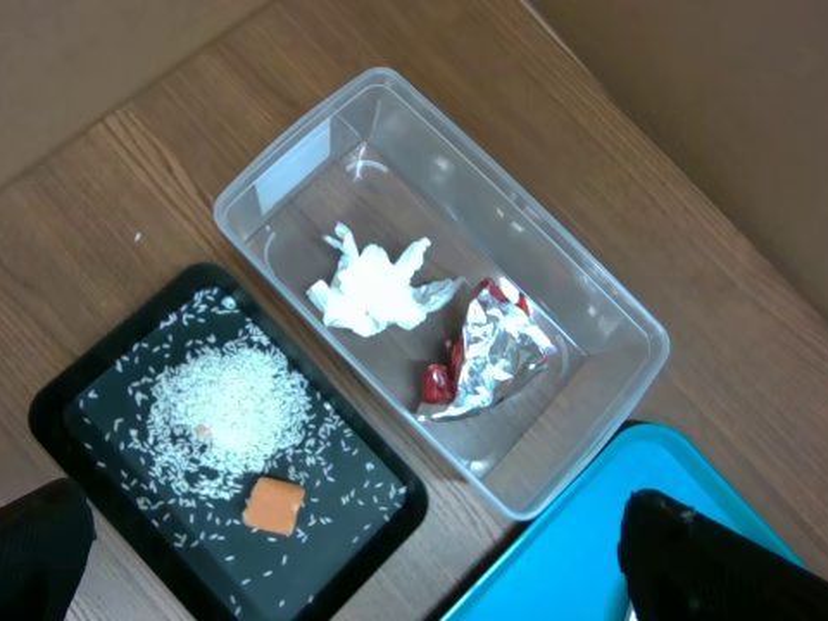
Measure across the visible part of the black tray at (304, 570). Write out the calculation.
True size ≈ 19.8 cm
Edges: (135, 549), (323, 377)
Size in the image = sqrt((323 - 135)^2 + (549 - 377)^2) = 255 px
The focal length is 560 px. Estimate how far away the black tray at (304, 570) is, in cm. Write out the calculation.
Depth = focal length * true size / size in the image = 560 * 19.8 / 255 = 43.5 cm
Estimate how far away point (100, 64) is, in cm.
44.8
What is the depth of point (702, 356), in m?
0.52
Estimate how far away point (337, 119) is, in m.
0.43
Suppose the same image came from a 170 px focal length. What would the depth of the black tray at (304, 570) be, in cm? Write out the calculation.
Depth = focal length * true size / size in the image = 170 * 19.8 / 255 = 13.2 cm
